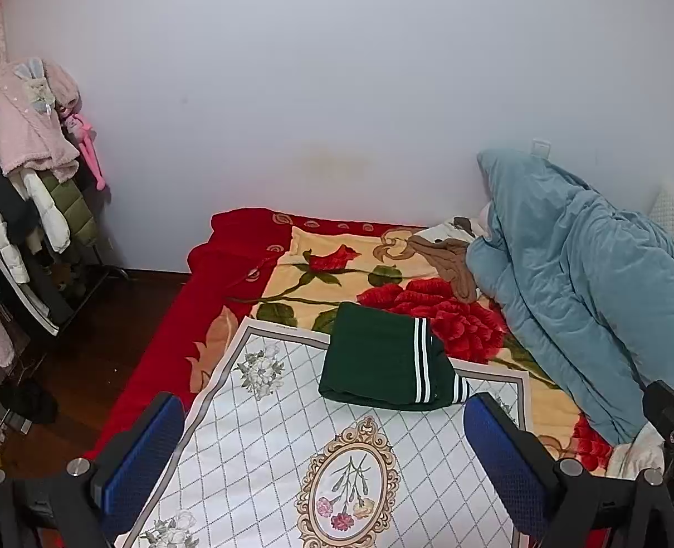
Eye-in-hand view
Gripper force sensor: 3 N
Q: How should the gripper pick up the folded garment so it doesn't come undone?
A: Grip all the layers together and lift slowly
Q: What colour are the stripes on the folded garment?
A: White
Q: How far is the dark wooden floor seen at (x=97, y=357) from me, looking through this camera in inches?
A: Looks like 49.2 inches.
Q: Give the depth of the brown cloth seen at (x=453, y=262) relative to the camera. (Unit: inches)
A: Maybe 41.5 inches.
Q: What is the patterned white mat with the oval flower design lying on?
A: It is lying on the red and yellow floral blanket.
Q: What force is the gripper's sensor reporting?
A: 3 N
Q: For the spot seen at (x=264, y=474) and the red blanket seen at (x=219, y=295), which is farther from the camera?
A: I'd go with the red blanket.
